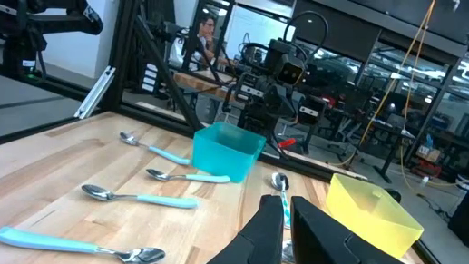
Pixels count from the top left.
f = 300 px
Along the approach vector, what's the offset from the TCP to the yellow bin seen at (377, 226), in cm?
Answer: 32.0 cm
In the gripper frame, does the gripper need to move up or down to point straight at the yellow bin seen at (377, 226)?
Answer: down
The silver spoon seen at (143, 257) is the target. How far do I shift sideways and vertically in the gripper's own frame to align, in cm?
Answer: left: 13.8 cm and down: 14.9 cm
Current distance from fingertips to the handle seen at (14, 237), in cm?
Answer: 30.5 cm
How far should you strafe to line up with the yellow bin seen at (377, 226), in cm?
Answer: right: 17.5 cm
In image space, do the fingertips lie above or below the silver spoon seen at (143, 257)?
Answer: above
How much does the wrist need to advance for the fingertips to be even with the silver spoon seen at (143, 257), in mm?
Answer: 160 mm
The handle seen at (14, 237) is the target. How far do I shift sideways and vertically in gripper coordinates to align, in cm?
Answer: left: 24.8 cm and down: 11.0 cm
